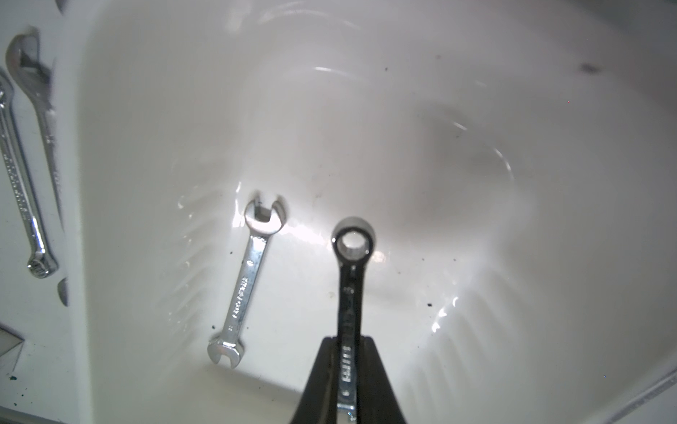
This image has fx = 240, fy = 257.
camera range to the spot at (450, 193) - 4.5 inches
the spot at (151, 365) depth - 5.5 inches
the spot at (276, 308) depth from viewpoint - 5.9 inches
